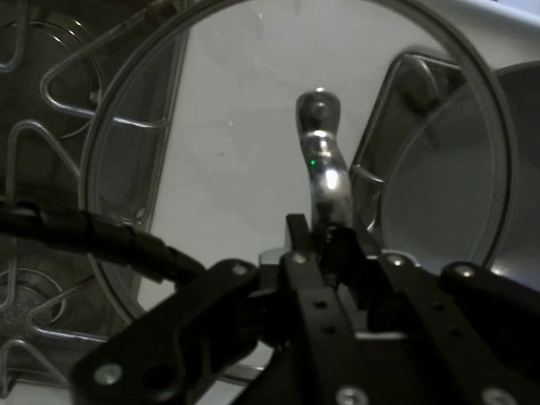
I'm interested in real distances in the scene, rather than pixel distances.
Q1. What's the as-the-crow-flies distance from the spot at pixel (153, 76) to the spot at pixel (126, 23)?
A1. around 44 mm

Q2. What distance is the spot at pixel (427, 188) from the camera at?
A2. around 328 mm

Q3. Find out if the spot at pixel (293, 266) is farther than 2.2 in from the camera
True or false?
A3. true

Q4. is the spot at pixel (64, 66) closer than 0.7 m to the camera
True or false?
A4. true

